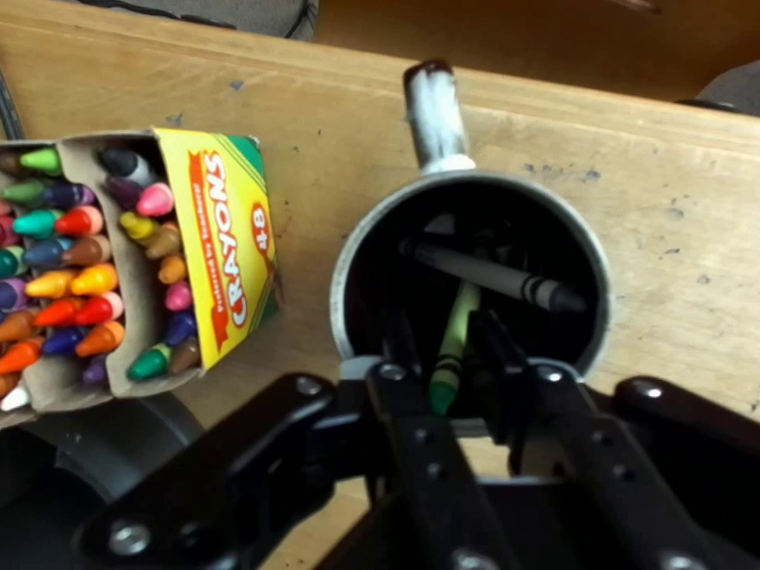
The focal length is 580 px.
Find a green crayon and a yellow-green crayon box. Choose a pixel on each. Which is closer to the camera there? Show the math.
Green crayon: pixel (455, 336), depth ≈ 17.2 cm
Yellow-green crayon box: pixel (228, 238), depth ≈ 20.1 cm
Comparison: 17.2 < 20.1
Answer: green crayon
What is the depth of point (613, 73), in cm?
49.1
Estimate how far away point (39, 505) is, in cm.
25.0
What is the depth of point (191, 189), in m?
0.178
